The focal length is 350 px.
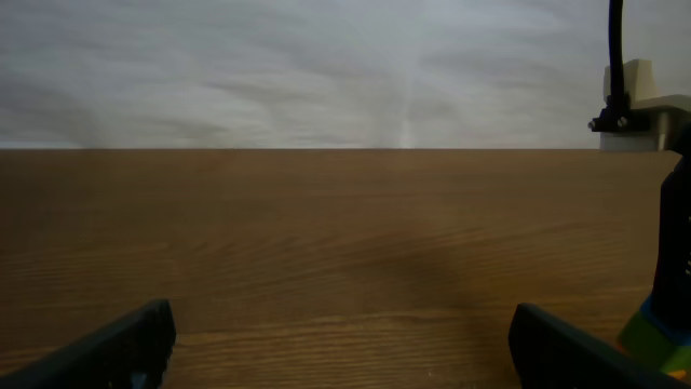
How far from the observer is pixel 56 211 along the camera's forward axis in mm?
426

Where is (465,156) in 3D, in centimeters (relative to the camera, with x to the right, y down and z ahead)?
(24.9, -7.6, 67.9)

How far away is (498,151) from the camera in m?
0.72

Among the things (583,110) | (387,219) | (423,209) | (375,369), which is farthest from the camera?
(583,110)

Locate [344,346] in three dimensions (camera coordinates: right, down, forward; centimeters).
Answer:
(0.6, 12.8, 29.5)

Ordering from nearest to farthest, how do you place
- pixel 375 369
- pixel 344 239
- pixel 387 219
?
pixel 375 369 < pixel 344 239 < pixel 387 219

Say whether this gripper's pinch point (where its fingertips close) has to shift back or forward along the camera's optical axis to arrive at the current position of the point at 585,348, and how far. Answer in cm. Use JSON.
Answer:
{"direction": "back", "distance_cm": 2.7}

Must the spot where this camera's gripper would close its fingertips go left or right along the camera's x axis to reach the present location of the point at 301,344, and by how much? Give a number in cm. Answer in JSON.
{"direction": "left", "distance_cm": 3.1}

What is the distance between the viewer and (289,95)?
0.60m

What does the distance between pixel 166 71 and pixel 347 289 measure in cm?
44.3

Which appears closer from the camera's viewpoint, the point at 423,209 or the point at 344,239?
the point at 344,239

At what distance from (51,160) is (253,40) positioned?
36.3 cm

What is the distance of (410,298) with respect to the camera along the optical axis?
0.35 meters

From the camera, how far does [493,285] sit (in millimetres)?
372

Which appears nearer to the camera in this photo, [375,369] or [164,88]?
[375,369]

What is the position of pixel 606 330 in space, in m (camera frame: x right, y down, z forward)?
(0.255, 0.128, 0.329)

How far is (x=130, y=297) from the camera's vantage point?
322 mm

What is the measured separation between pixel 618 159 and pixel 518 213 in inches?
16.25

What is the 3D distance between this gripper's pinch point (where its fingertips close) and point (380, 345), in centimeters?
22.5

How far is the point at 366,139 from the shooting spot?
2.188 feet

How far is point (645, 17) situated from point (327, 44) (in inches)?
22.84

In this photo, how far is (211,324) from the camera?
0.30 meters

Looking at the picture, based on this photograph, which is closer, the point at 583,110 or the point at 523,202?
the point at 523,202

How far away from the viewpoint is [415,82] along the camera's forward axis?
624mm

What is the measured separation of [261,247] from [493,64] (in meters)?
0.53

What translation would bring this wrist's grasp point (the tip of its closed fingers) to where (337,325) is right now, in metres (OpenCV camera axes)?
(-0.001, 0.081, 0.217)

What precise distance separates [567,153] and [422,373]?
65.9cm
